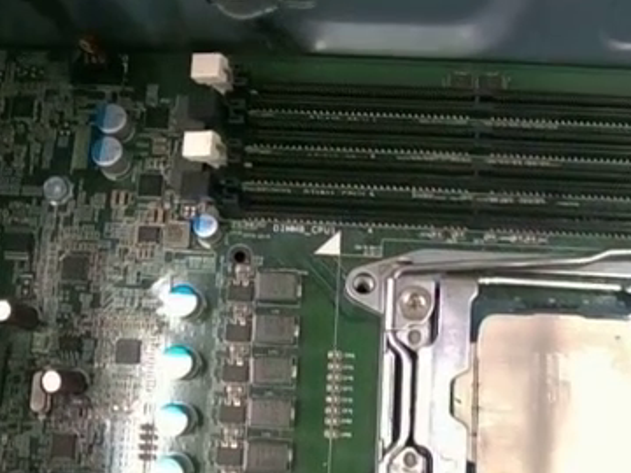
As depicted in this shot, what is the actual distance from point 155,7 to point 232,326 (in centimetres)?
8.3

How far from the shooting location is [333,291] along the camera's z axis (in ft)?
0.587

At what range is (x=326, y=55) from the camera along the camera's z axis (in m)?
0.198

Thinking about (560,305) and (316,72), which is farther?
(316,72)

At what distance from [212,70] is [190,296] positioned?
0.056 m

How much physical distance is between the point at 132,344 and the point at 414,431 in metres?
0.074

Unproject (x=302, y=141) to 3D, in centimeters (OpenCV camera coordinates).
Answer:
(-0.3, -2.5, 18.6)

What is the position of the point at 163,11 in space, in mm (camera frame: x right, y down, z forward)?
(-39, -57, 181)

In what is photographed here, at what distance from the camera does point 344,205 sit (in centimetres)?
18.3

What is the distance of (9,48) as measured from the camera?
19.9cm

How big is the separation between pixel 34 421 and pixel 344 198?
98 millimetres

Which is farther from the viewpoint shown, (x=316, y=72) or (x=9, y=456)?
(x=316, y=72)

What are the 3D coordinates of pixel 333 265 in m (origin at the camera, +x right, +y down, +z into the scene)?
(0.005, 0.008, 0.181)

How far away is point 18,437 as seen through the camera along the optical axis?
173mm

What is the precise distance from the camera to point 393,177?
7.23 inches

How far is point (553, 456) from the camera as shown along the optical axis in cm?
16.0

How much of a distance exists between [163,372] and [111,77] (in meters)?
0.084

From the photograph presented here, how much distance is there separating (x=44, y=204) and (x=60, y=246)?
0.013 metres

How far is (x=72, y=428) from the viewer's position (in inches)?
6.81

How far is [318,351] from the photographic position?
17.5 centimetres

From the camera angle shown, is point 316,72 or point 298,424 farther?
point 316,72
